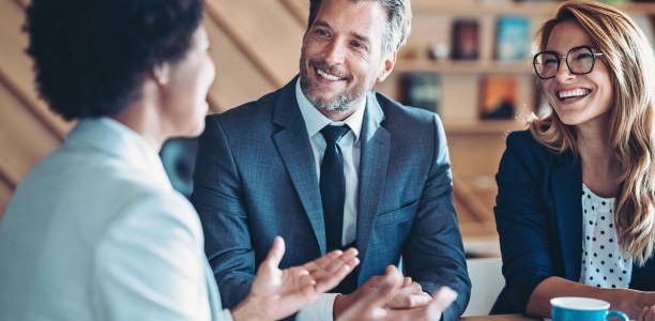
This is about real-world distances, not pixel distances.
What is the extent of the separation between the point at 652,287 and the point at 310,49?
1.03 m

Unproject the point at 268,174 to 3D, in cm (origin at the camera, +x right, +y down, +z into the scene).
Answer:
(-14, 3, 202)

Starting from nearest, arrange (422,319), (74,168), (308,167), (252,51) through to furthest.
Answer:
(74,168) → (422,319) → (308,167) → (252,51)

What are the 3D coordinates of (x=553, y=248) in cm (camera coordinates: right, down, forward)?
(58, 23, 214)

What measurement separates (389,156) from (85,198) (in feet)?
3.79

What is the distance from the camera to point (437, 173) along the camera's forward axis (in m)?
2.16

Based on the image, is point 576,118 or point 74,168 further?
point 576,118

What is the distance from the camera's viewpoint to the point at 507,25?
16.9 feet

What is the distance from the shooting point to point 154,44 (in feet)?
3.76

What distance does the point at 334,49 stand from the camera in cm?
208

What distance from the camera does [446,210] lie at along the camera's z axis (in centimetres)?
214

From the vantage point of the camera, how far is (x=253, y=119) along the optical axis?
2.06 meters

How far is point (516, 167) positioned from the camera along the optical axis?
2.22m

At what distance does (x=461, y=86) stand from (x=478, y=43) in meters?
0.28

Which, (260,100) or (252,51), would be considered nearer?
(260,100)

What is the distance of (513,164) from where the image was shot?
87.7 inches

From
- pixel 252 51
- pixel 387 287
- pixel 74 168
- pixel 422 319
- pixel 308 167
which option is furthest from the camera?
pixel 252 51

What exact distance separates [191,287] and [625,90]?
1430mm

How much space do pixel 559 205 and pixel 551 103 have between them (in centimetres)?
27

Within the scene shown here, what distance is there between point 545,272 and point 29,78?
2930mm

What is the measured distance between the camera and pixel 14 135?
4.19m

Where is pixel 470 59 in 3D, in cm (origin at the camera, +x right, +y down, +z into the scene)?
(88, -62, 512)

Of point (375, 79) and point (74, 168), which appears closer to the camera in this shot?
point (74, 168)
